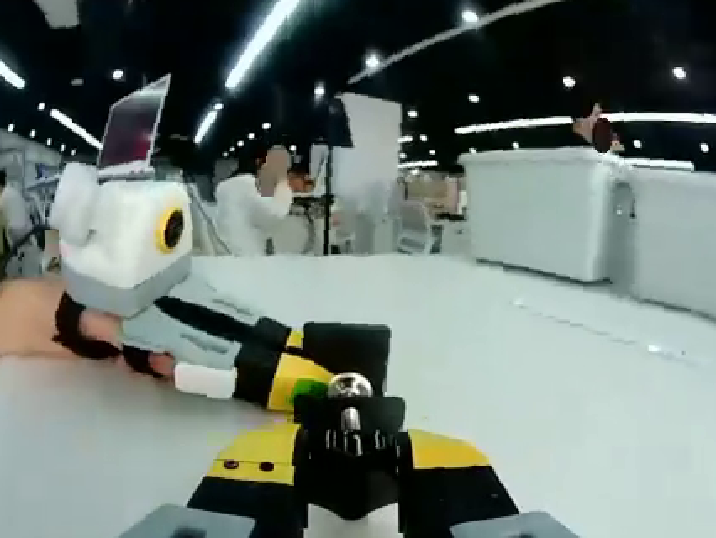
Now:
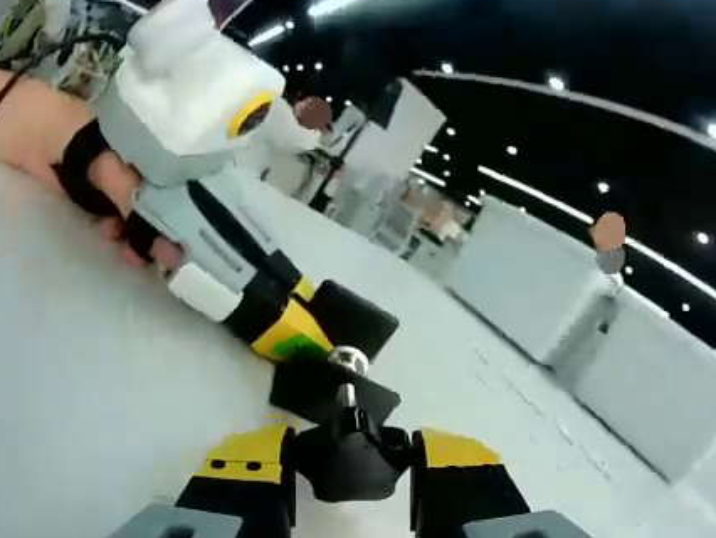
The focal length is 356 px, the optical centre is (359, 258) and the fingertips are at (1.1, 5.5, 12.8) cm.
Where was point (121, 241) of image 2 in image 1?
[131, 368]
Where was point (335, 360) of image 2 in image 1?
[334, 391]
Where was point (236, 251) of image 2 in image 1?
[219, 337]
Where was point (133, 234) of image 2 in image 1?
[133, 360]
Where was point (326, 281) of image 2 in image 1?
[308, 324]
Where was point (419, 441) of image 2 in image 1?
[407, 445]
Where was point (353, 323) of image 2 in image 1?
[347, 349]
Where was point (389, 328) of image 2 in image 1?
[382, 338]
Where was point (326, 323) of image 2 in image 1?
[325, 359]
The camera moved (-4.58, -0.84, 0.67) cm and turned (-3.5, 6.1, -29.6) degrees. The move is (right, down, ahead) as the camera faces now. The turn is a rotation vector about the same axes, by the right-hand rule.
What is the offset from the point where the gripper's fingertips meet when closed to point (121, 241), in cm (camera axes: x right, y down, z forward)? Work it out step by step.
Same point in image 1: (131, 368)
Lens distortion: too large to triangulate
Estimated depth: about 17.5 cm
Right of the camera: about -13.9 cm
Down from the camera: about -1.0 cm
From the fingertips = (right, down, depth) - fingertips = (-13.9, -1.0, 17.5) - (1.1, 5.5, 12.8) = (-15.0, -6.5, 4.7) cm
Would closing now pinch that exact spot? no
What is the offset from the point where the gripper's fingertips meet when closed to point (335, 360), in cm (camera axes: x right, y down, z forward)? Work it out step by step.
Same point in image 1: (334, 391)
Lens distortion: small
Corrected for the turn = (334, 391) rotated by (3.5, -6.1, 29.6) degrees = (240, 331)
Parallax in x = 240 - 335 = -95 px
Pixels from centre = 240 - 359 = -119 px
Depth = (focal length * move right - pixels from centre * move ahead) / parallax = (356 * (-4.58) - (-119) * 0.67) / (-95) = (-1630.48 - (-79.73)) / (-95) = -1550.75 / (-95) = 16.3 cm
Right of the camera = (x - centre x) * depth / focal length = (335 - 359) * 16.3 / 356 = -1.1 cm
Down from the camera = (y - centre y) * depth / focal length = (360 - 258) * 16.3 / 356 = 4.7 cm
From the fingertips = (right, down, depth) - fingertips = (-1.1, 4.7, 16.3) - (1.1, 5.5, 12.8) = (-2.2, -0.8, 3.5) cm
Would closing now pinch that exact spot? no
